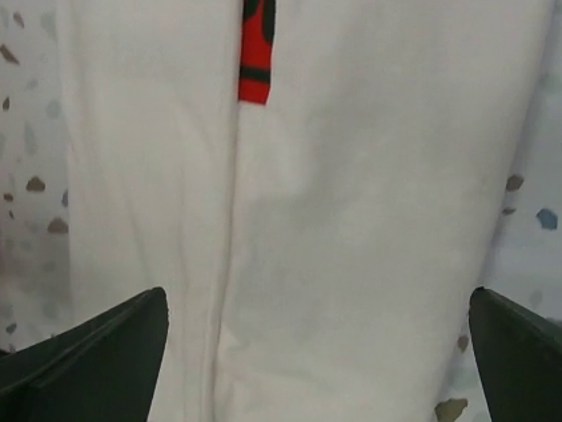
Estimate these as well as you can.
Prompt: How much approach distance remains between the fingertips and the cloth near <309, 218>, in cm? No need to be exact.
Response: About 9 cm, forward only.

